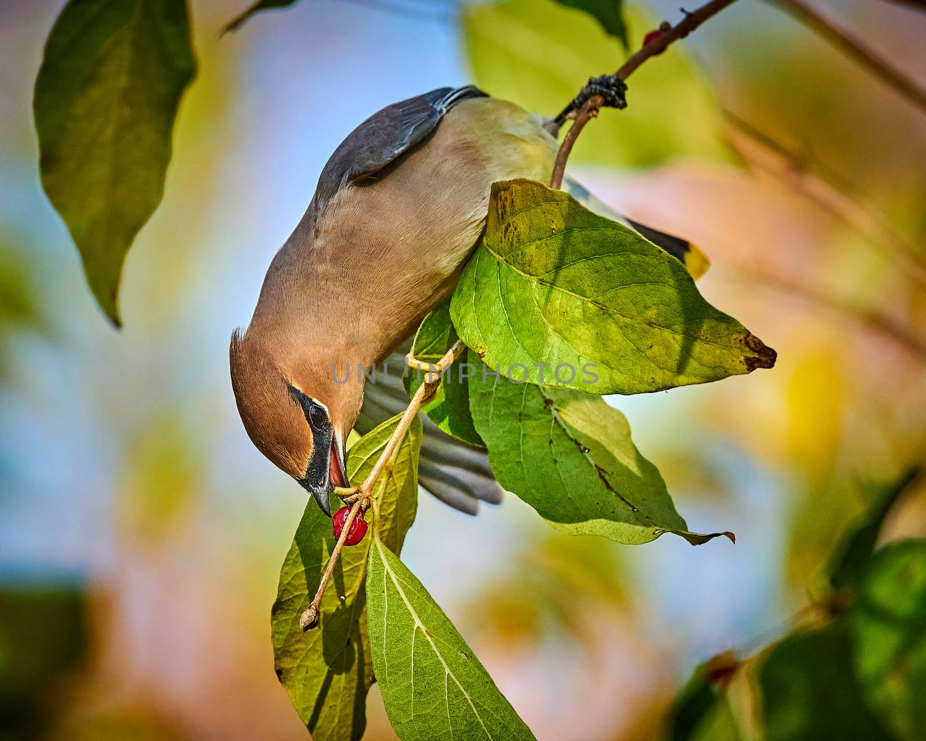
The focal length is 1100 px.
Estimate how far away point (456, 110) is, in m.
0.347
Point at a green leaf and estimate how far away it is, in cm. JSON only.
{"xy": [589, 302], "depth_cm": 23.4}
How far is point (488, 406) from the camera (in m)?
0.266
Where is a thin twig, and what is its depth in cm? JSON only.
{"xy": [374, 476], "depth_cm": 25.1}
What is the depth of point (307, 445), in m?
0.322
